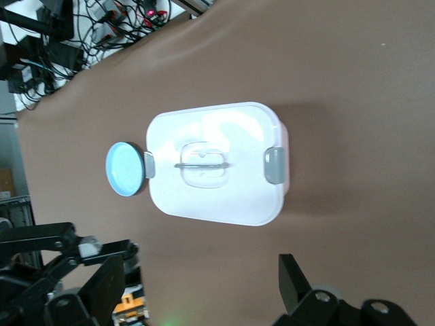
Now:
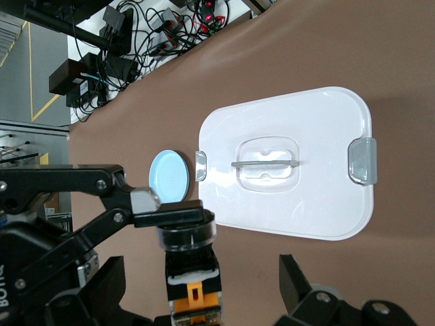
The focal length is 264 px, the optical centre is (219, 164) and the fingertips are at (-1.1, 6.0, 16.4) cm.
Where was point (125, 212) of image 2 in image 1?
[76, 258]
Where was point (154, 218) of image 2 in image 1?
[97, 259]
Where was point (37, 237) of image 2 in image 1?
[17, 278]
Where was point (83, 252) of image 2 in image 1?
[51, 285]
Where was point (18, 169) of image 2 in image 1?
out of view
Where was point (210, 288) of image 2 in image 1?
[137, 295]
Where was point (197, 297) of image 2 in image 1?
[129, 302]
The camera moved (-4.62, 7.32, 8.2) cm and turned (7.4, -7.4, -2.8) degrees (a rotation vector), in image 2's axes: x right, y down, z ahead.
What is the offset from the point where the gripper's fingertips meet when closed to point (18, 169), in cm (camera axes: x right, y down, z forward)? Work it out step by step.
Same point in image 1: out of view, so can't triangulate
Depth ≈ 15.7 cm
Right of the camera = (x - centre x) * depth / focal length = (18 - 219) * 15.7 / 264 = -12.0 cm
Down from the camera = (y - centre y) * depth / focal length = (169 - 164) * 15.7 / 264 = 0.3 cm
From the fingertips = (right, down, depth) - fingertips = (-12.0, 0.3, 15.7) - (-1.1, 6.0, 16.4) = (-10.9, -5.7, -0.7) cm
Between the fingers? no
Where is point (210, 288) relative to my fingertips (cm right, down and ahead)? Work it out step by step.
Same point in image 1: (137, 295)
Lens distortion: small
With the camera's turn undone = (137, 295) rotated by (-7.4, 7.4, 2.8) degrees = (161, 332)
Parallax in x = 161 - 210 = -49 px
Pixels from centre = 161 - 219 = -58 px
Depth = (focal length * move right - pixels from centre * move ahead) / parallax = (264 * (-4.62) - (-58) * 8.2) / (-49) = (-1219.68 - (-475.6)) / (-49) = -744.08 / (-49) = 15.2 cm
Right of the camera ≈ -0.5 cm
Down from the camera ≈ 7.3 cm
From the fingertips = (right, down, depth) - fingertips = (-0.5, 7.3, 15.2) - (-1.1, 6.0, 16.4) = (0.6, 1.3, -1.2) cm
Between the fingers? maybe
